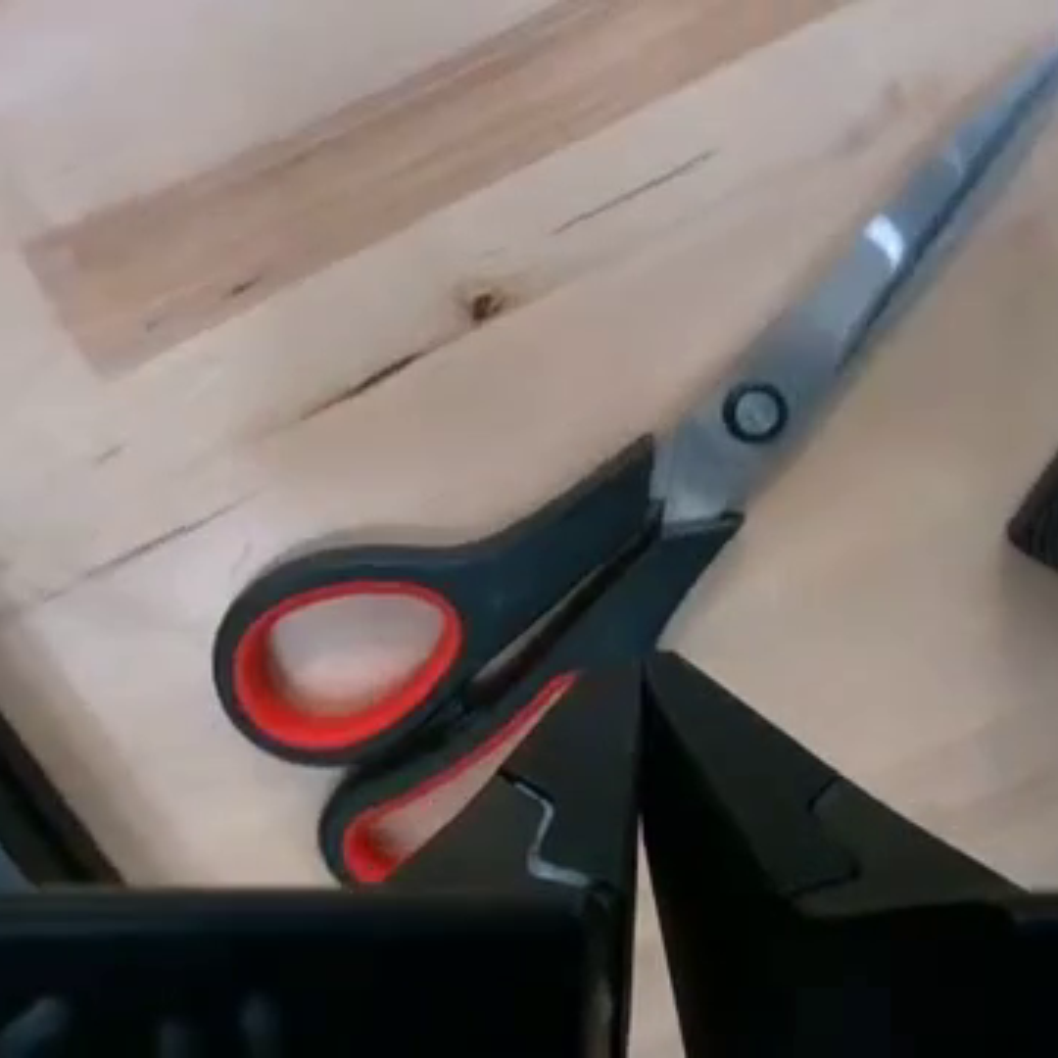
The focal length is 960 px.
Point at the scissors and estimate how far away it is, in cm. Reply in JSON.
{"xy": [556, 592], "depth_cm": 16.8}
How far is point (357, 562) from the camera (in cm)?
16.6
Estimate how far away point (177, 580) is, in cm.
16.9
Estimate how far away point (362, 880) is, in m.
0.18
